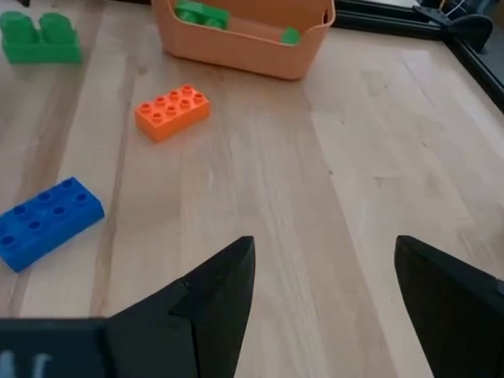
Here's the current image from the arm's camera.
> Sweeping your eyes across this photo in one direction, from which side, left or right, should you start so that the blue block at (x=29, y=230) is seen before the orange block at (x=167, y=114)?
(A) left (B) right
A
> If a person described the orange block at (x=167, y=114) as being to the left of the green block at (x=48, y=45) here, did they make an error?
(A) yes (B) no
A
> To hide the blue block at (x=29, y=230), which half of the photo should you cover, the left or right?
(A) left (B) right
A
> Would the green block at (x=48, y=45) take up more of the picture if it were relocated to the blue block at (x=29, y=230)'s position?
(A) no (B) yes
B
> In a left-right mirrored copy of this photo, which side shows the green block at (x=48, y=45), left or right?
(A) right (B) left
A
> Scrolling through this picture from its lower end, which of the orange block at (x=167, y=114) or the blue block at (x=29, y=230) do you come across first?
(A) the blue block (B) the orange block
A
